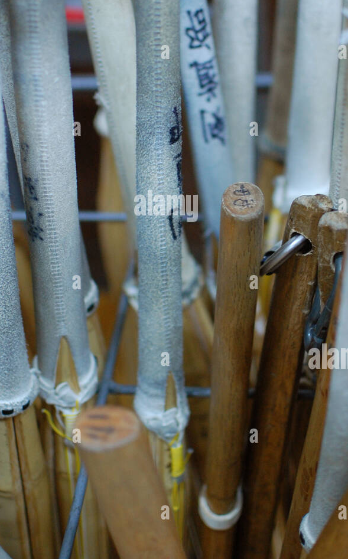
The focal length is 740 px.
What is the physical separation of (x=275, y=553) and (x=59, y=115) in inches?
18.4

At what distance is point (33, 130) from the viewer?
0.49 meters

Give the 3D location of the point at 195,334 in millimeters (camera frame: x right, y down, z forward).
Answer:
(21, 55, 754)

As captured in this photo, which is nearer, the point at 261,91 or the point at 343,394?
the point at 343,394

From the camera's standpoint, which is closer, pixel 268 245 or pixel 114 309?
pixel 268 245

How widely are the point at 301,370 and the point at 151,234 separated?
0.17m

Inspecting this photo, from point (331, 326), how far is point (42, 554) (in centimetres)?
35

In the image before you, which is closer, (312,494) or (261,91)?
(312,494)

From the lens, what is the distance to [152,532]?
1.49ft

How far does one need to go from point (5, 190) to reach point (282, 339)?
23 cm

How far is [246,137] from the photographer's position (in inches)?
30.3

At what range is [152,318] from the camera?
1.93 feet

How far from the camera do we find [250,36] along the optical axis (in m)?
0.71

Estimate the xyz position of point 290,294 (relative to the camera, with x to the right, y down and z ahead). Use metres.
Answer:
(0.08, 0.01, 0.54)

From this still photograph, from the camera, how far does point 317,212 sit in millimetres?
509

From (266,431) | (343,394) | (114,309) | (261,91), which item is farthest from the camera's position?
(114,309)

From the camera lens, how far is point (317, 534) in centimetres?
51

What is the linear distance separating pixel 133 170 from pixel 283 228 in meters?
0.22

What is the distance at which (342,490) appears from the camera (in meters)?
0.47

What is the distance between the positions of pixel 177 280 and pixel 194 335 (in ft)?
0.60

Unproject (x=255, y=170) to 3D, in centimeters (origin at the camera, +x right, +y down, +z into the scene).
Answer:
(11, -14, 95)

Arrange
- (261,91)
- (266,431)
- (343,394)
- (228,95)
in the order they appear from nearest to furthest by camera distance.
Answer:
1. (343,394)
2. (266,431)
3. (228,95)
4. (261,91)

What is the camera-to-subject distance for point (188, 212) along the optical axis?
0.80 meters
